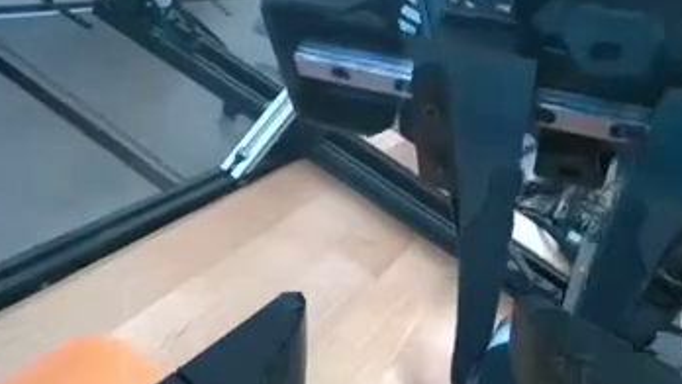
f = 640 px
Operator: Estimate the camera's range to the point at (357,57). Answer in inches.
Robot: Approximately 7.6 inches.
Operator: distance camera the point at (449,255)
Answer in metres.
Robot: Estimated at 0.618 metres.
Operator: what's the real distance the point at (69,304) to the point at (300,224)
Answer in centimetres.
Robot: ~22.0 centimetres
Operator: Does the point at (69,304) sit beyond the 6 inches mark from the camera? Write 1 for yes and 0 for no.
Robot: 1
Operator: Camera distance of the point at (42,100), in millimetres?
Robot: Its depth is about 2273 millimetres.
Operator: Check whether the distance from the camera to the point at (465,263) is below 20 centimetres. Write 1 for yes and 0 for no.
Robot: 1
